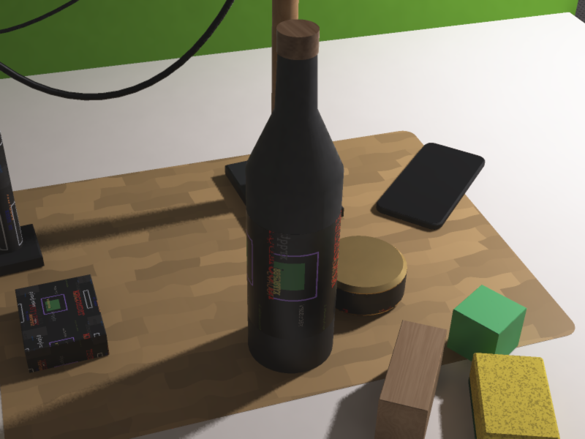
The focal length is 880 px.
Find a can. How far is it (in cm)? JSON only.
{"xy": [369, 276], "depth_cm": 81.0}
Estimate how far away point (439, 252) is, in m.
0.896
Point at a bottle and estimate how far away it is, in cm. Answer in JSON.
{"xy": [293, 216], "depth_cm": 65.8}
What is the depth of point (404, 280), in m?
0.821
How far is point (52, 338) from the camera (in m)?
0.749
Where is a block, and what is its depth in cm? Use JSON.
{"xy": [410, 383], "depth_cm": 68.1}
